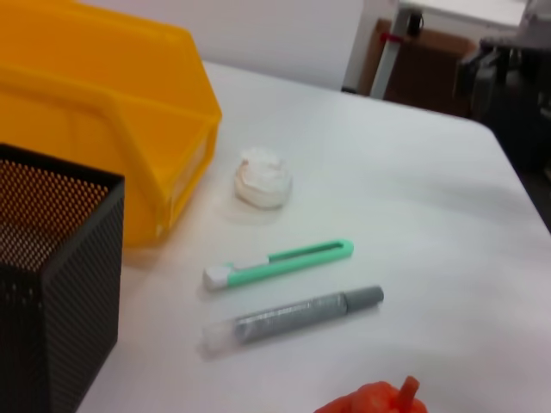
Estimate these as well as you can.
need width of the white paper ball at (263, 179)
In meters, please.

Around 0.050 m across.

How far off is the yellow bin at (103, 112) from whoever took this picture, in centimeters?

Roughly 29.6 cm.

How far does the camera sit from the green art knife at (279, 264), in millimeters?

Roughly 376 mm from the viewpoint.

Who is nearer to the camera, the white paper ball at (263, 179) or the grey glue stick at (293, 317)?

Looks like the grey glue stick.

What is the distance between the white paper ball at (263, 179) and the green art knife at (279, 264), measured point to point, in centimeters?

Estimated: 9.4 cm.

